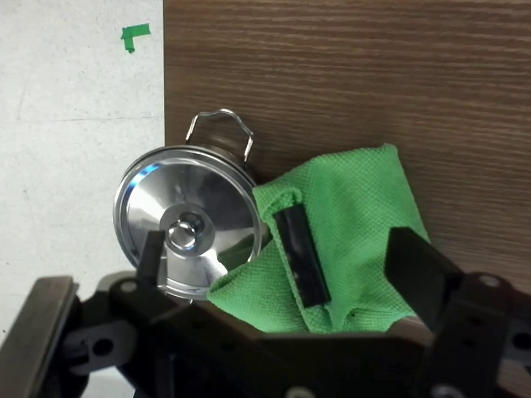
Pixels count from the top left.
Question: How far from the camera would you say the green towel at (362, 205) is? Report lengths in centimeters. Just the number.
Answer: 20.9

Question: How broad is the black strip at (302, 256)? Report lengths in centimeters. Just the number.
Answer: 1.6

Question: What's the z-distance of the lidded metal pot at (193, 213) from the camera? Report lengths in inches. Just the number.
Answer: 10.3

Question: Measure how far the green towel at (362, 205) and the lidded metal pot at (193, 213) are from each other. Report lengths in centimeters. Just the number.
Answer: 10.4

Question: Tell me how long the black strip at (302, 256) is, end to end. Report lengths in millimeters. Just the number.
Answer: 55

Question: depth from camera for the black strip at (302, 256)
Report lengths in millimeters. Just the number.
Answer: 213

